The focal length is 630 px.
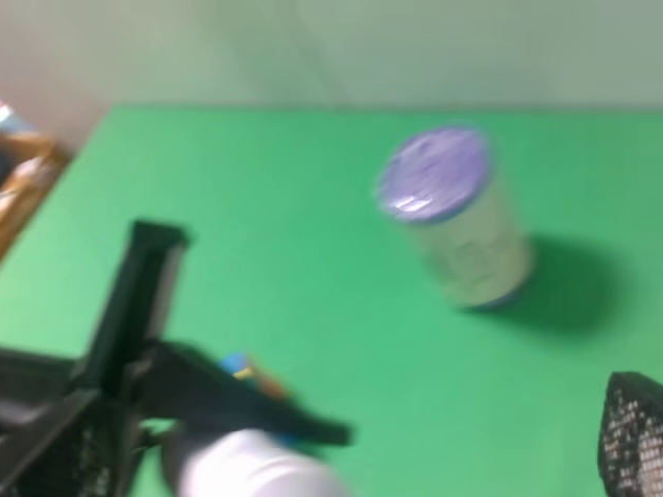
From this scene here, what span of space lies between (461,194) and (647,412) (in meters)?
0.240

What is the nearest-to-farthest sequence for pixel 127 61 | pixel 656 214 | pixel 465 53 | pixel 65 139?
pixel 656 214 < pixel 465 53 < pixel 127 61 < pixel 65 139

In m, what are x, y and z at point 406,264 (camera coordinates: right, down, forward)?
(0.054, 0.011, 0.458)

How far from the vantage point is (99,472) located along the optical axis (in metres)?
0.121

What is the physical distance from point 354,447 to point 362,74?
12.00 inches

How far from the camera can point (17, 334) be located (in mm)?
629

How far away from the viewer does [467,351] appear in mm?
400

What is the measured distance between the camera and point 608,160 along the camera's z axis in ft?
1.405

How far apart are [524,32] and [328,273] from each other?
21.9cm

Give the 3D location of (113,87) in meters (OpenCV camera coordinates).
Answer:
(-0.250, -0.185, 0.725)

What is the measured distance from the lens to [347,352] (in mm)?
439

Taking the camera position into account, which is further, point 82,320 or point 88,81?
point 88,81

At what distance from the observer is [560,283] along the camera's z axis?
39.6 cm

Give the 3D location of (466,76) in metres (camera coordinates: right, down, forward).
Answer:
(0.103, -0.131, 0.484)

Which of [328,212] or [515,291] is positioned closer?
[515,291]

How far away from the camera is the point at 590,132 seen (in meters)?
0.446

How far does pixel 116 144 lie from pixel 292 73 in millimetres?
290

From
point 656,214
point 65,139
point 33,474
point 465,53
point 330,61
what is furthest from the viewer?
point 65,139

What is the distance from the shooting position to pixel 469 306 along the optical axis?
0.409m

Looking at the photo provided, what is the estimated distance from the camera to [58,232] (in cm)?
70.2

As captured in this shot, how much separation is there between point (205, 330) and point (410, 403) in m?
0.193

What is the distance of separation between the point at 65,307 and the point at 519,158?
0.446 meters
